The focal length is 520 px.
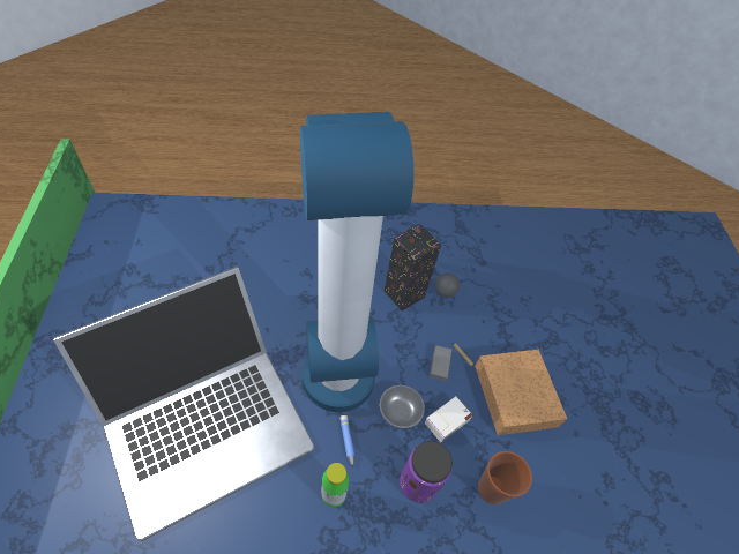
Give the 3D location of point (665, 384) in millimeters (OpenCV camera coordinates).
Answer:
(590, 216, 1079)

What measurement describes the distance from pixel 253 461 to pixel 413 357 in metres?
0.373

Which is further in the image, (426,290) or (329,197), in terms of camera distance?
(426,290)

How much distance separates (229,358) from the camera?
98.6 cm

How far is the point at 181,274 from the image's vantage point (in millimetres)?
1132

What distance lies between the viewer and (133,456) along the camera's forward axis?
2.896ft

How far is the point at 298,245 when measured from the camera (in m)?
1.208

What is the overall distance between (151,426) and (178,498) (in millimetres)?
140

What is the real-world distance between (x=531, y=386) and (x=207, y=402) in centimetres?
61.1

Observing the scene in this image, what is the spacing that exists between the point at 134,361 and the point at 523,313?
31.35 inches

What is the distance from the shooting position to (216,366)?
978 mm

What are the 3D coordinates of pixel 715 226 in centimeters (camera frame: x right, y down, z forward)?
(86.1, -12.6, 135.6)

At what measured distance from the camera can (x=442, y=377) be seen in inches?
40.42

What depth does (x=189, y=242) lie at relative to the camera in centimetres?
118.5

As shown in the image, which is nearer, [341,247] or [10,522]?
[341,247]

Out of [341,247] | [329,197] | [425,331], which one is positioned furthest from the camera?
[425,331]

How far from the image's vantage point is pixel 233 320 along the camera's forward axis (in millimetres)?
961
